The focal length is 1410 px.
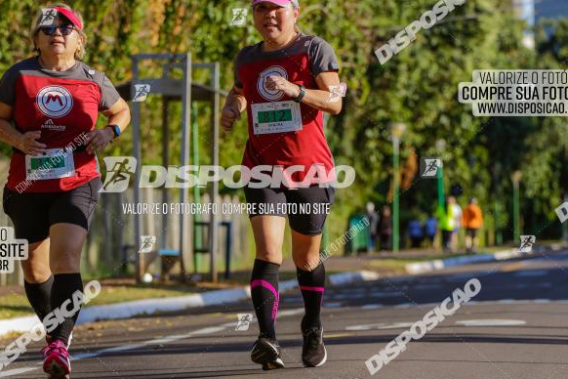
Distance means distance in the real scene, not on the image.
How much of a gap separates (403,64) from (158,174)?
17.5 m

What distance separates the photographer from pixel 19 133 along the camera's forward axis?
8.16m

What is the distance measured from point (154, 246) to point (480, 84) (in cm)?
586

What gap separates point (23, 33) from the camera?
805 inches

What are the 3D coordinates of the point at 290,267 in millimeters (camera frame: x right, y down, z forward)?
(131, 1611, 29327)

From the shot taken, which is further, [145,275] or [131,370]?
[145,275]

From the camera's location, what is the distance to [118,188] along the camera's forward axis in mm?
20791

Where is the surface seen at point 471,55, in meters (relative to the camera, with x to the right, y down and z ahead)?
(5.89, -4.21, 44.54)

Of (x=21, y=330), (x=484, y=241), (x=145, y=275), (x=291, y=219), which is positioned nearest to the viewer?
(x=291, y=219)

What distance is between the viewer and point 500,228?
6900 cm

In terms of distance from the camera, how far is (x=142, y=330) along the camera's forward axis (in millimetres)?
13366

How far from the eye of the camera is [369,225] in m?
46.2

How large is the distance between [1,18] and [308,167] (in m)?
12.5

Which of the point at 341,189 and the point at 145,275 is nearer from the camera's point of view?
the point at 145,275

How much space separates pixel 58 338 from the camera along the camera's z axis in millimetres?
7999

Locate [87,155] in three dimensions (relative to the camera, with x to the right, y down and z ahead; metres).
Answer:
(-1.16, -0.20, 8.27)

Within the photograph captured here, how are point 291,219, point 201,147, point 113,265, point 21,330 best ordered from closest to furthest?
point 291,219 < point 21,330 < point 113,265 < point 201,147

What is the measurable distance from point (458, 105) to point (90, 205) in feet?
121

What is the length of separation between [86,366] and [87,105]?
1.94 m

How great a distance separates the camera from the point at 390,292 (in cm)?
2057

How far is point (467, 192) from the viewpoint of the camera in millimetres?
54665

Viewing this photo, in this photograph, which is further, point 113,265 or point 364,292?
point 113,265

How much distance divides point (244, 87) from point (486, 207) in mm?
51669
